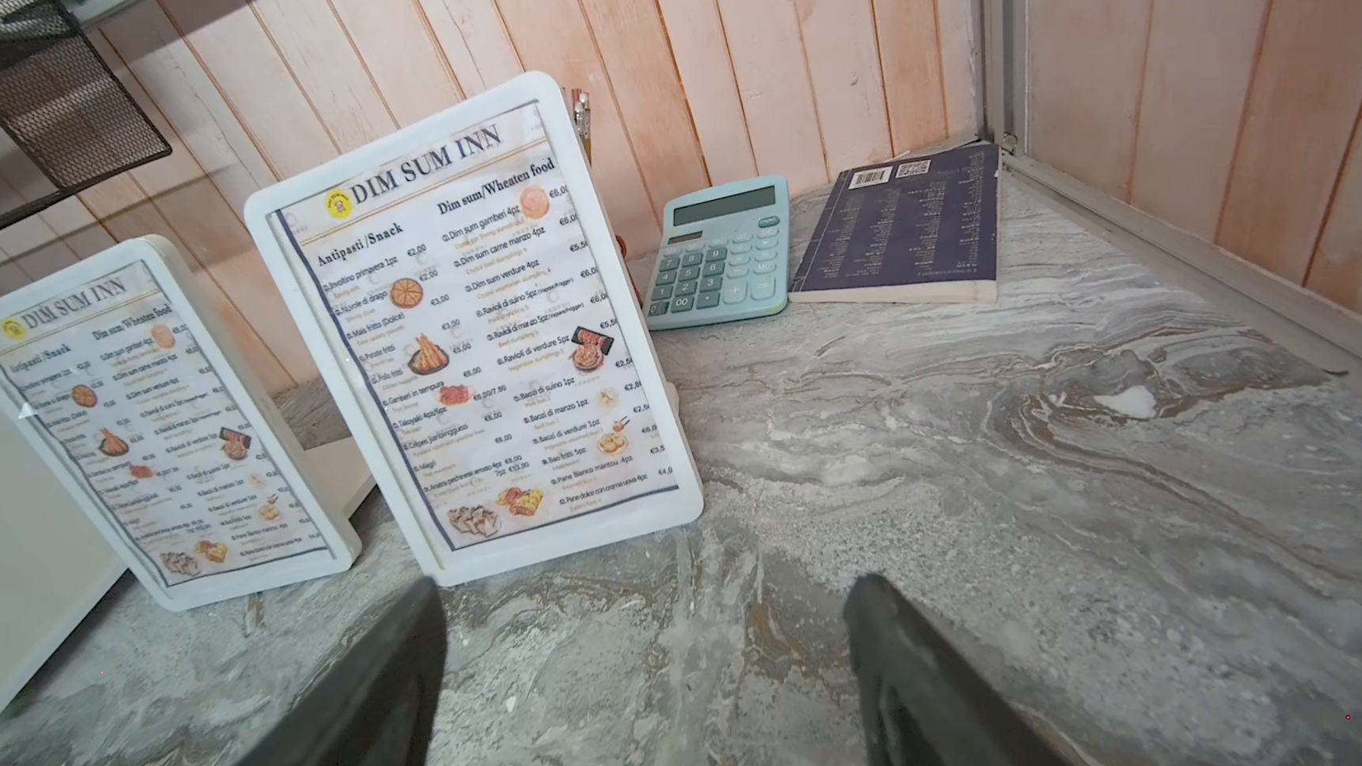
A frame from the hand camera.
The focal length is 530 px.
Teleop here, how wide is the colourful Special Menu at <455, 275> so I can set the jaws in mm? Roughly is fine. Answer in JSON.
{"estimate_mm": 143}
Is the pale blue calculator's width under 260 millimetres? Answer in JSON.
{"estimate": true}
How far do you reckon the colourful Special Menu at <455, 275> is from the pale blue calculator at <724, 248> in mm? Roughly is fine. Answer in JSON.
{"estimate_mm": 248}
